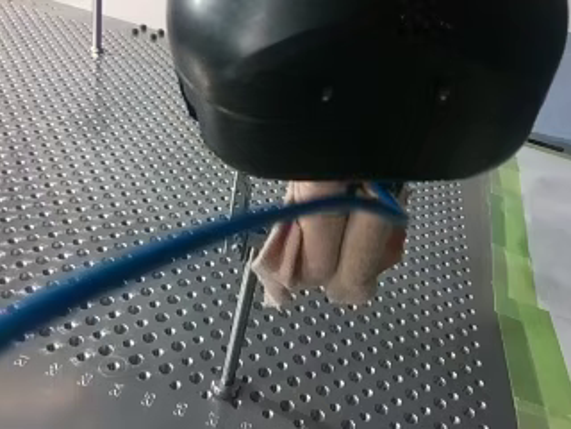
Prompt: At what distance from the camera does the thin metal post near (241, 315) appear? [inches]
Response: 11.9in

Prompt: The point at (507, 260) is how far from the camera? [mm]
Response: 532mm

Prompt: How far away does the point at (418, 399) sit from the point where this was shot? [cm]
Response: 36.0cm

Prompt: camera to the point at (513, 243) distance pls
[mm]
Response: 559mm

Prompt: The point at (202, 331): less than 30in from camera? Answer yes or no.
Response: Yes

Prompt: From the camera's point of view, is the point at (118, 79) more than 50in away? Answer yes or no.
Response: No

